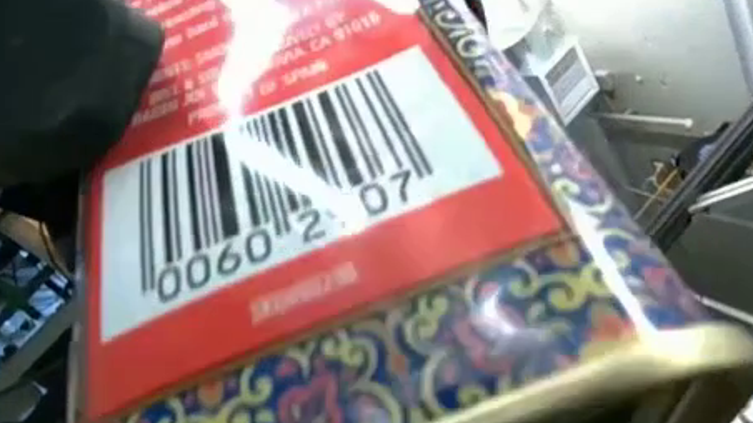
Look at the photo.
left-right and up-down from the gripper axis to the tin at pixel (x=365, y=298): Left 0.4 inches, then up 1.5 inches.
depth reading for the tin at pixel (x=365, y=298): 2.0 inches.
